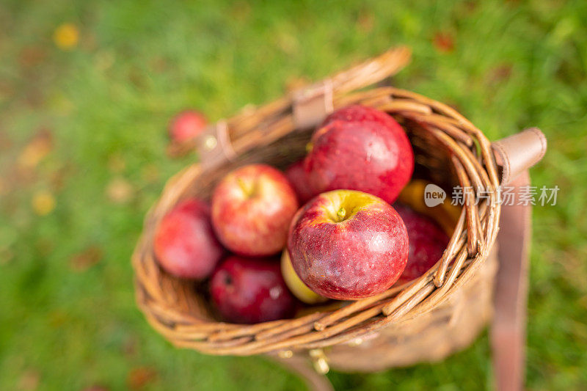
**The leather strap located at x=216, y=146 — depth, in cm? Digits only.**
43.9

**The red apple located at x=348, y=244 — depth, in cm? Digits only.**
31.6

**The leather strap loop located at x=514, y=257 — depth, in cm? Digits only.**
40.5

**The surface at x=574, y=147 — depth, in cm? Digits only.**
52.3

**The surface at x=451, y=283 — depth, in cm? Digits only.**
30.3

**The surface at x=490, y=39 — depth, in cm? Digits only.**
56.5

